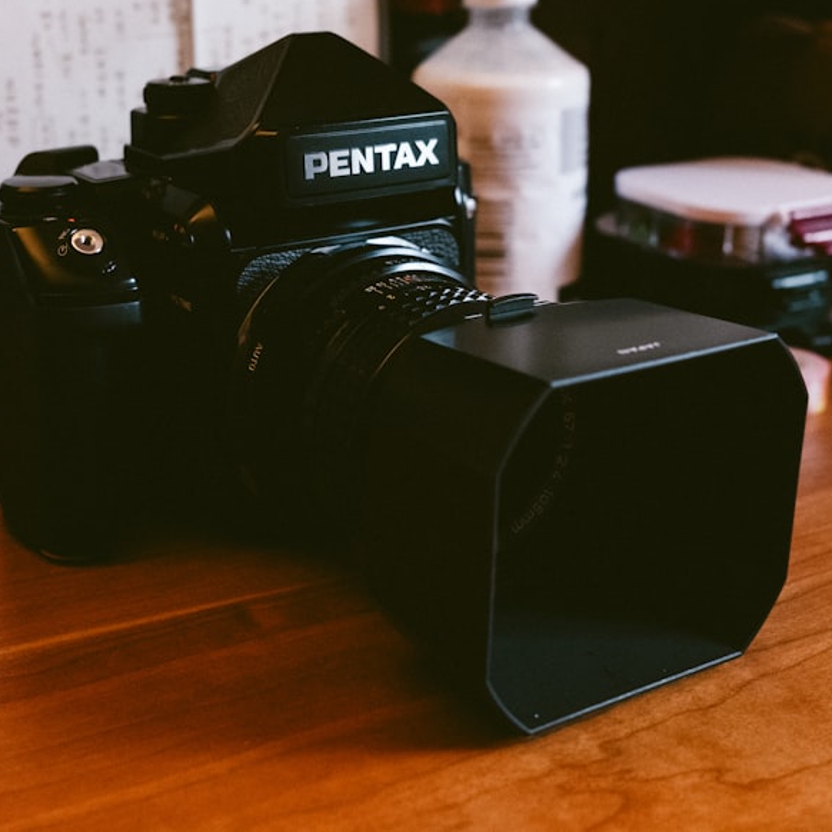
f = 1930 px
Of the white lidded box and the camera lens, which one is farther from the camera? white lidded box
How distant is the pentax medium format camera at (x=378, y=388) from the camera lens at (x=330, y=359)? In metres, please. 0.024
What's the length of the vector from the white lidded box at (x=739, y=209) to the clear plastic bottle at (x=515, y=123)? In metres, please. 0.092
